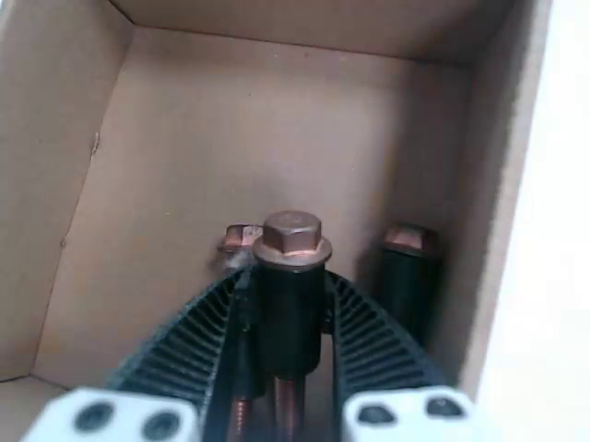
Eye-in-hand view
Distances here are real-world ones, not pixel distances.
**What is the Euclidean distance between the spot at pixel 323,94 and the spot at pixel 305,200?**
~52 millimetres

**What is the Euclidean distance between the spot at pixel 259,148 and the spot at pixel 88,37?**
~98 millimetres

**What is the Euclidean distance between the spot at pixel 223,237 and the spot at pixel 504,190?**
~122 millimetres

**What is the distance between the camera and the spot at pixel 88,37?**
Looks like 200 millimetres.

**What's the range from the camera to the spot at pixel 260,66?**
208 millimetres, roughly.

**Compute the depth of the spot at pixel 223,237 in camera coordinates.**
Depth: 198 millimetres.

